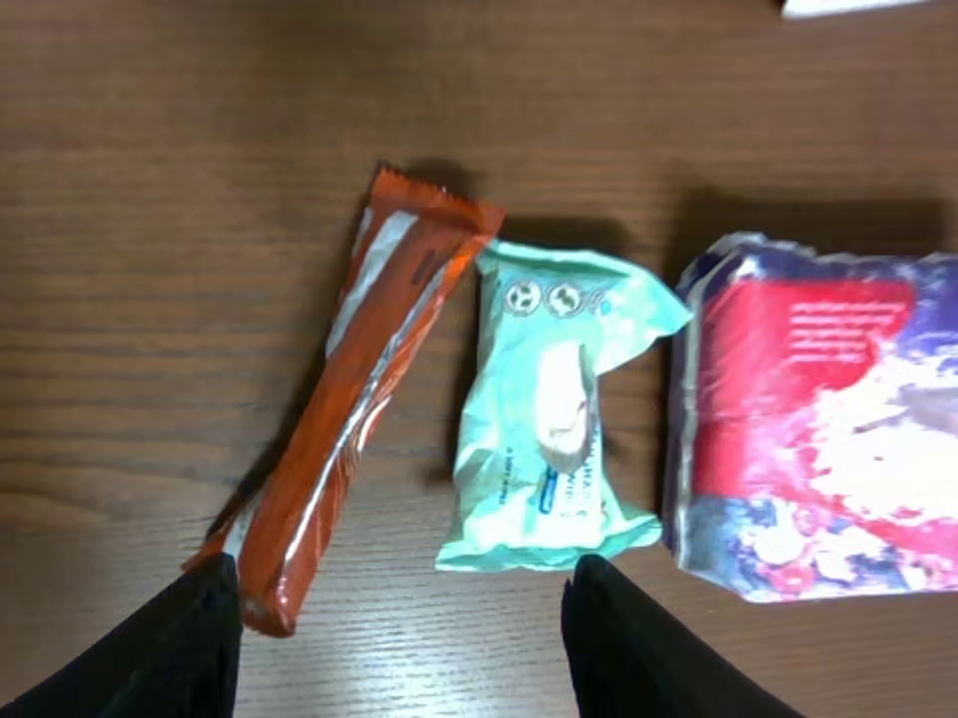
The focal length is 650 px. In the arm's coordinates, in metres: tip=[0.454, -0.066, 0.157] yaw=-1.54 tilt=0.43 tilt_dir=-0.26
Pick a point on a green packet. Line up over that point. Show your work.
Green packet: pixel (581, 310)
Going straight down, the gripper lands at: (350, 442)
Gap right in the picture ≈ 0.080 m
Gap up in the picture ≈ 0.047 m
Picture right, in the arm's axes = (cos(yaw), sin(yaw)) = (cos(-1.54), sin(-1.54)) = (0.031, -1.000)
Picture up, in the arm's axes = (-sin(yaw), cos(yaw)) = (1.000, 0.031)
Move = gap right · picture right + gap up · picture up = 0.080 · (0.031, -1.000) + 0.047 · (1.000, 0.031) = (0.049, -0.079) m
Target = tip + move = (0.454, -0.066) + (0.049, -0.079) = (0.503, -0.145) m
Length of the move = √(0.049² + (-0.079)²) = 0.093 m
Already lined up (within 0.02 m)? 0.093 ≥ 0.02, so no
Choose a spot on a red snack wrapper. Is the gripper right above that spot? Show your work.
Red snack wrapper: pixel (426, 230)
Going straight down, the gripper lands at: (350, 442)
Gap right in the picture ≈ 0.027 m
Gap up in the picture ≈ 0.074 m
Picture right, in the arm's axes = (cos(yaw), sin(yaw)) = (cos(-1.54), sin(-1.54)) = (0.031, -1.000)
Picture up, in the arm's axes = (-sin(yaw), cos(yaw)) = (1.000, 0.031)
Move = gap right · picture right + gap up · picture up = 0.027 · (0.031, -1.000) + 0.074 · (1.000, 0.031) = (0.075, -0.025) m
Target = tip + move = (0.454, -0.066) + (0.075, -0.025) = (0.529, -0.091) m
Length of the move = √(0.075² + (-0.025)²) = 0.079 m
Lined up (within 0.02 m)? 0.079 ≥ 0.02, so no
